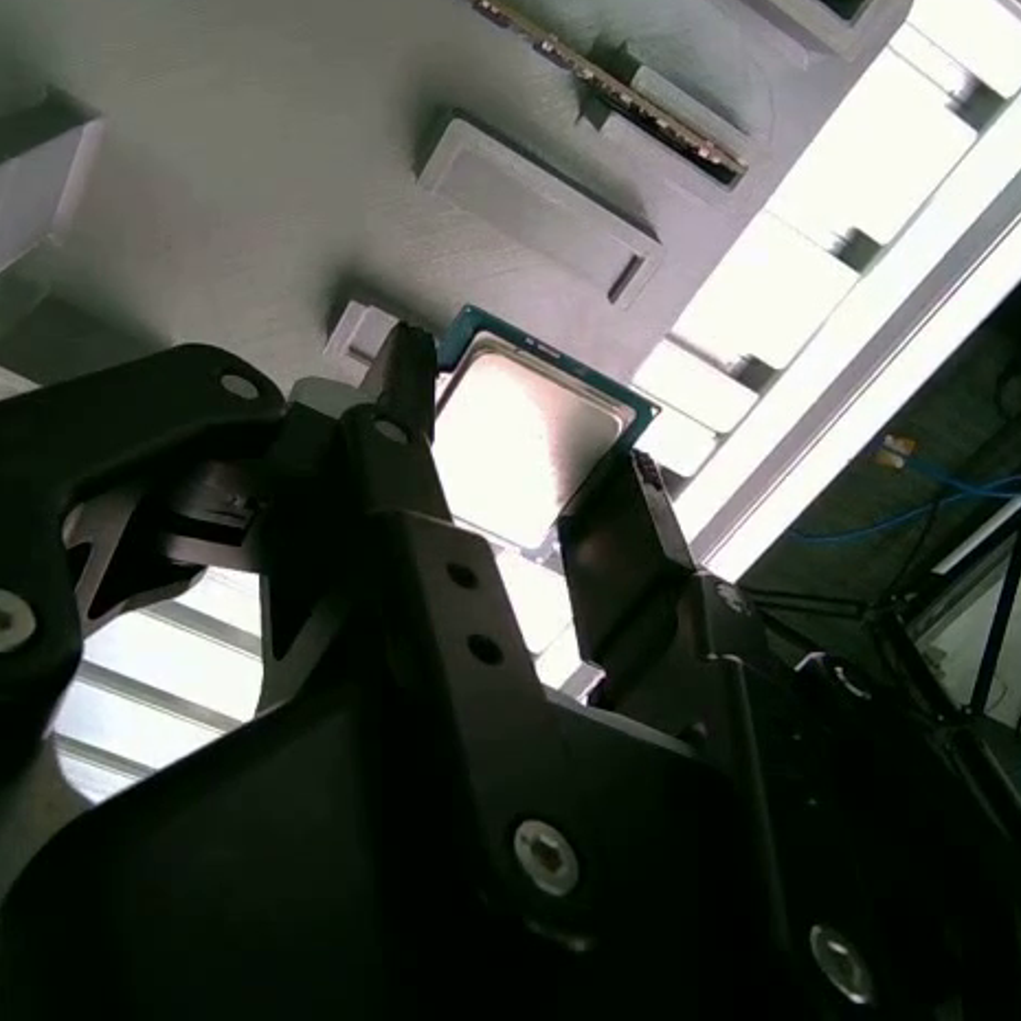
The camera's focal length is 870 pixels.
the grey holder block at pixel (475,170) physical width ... 0.7 in.
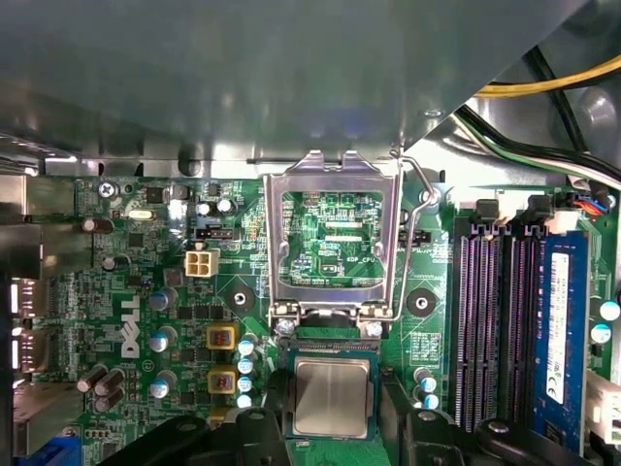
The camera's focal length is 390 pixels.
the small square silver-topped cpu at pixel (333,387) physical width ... 1.2 in.
